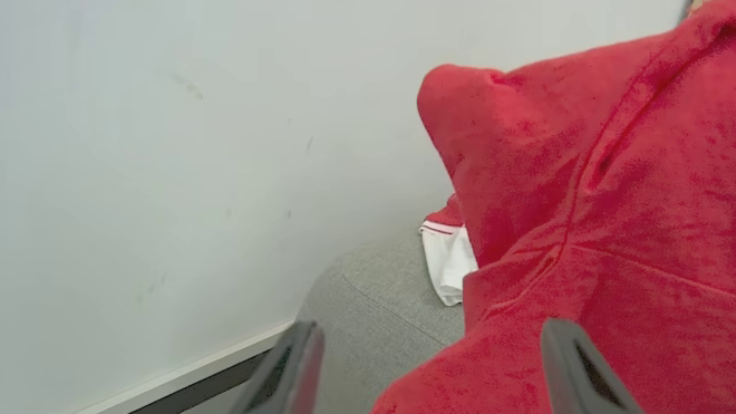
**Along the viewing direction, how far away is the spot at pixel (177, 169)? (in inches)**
24.6 in.

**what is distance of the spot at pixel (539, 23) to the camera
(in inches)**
The camera is 39.7 in from the spot at pixel (539, 23).

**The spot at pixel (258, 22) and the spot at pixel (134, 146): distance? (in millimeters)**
Around 187 mm.

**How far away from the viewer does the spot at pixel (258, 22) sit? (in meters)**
Somewhere near 0.632 m.

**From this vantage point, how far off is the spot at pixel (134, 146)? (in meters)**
Maybe 0.583 m.

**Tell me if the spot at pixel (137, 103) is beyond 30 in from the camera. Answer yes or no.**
no

